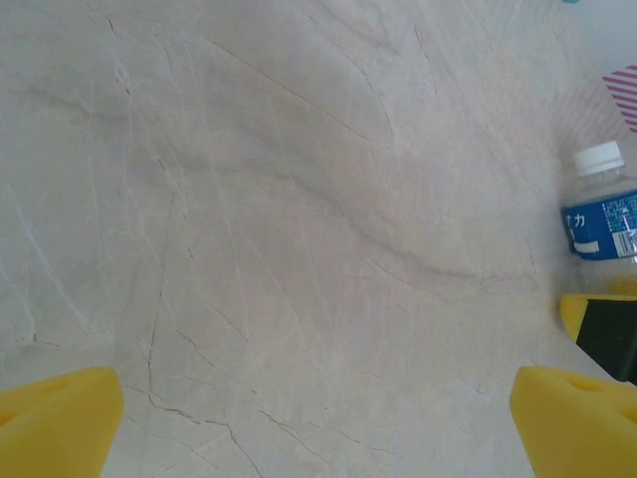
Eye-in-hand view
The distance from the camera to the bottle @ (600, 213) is 12.2 in.
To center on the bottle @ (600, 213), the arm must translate right.
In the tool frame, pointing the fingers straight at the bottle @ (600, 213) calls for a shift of 9.1 in right and 1.8 in down.
